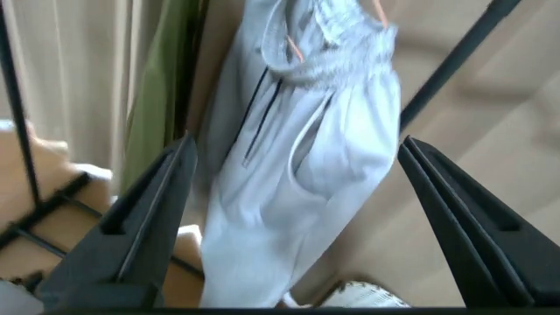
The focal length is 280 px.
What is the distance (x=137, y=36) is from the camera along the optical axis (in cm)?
65.4

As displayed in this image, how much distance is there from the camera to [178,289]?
3.288ft

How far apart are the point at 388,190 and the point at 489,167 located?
0.734 feet

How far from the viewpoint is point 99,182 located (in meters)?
1.153

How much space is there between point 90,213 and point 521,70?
1.330 meters

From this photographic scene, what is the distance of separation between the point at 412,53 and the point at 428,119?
14.6cm

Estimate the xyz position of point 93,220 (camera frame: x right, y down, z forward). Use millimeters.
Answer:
(-696, 225, 1061)

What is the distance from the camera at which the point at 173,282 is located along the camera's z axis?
1.006 metres

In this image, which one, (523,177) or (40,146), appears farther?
(40,146)

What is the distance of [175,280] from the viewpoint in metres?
1.017

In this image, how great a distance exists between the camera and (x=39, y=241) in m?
0.954

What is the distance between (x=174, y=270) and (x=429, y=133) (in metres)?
0.938

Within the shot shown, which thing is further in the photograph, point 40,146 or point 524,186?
point 40,146

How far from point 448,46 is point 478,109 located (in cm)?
14.8

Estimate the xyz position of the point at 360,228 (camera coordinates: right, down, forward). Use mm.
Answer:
(238, 200, 831)

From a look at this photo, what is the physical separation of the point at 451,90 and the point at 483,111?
7.9 centimetres

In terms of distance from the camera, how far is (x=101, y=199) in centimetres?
111.8

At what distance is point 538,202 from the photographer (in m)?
0.665

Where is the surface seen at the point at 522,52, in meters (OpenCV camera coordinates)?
(0.412, -0.183, 0.473)

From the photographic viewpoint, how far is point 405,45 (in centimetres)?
52.5
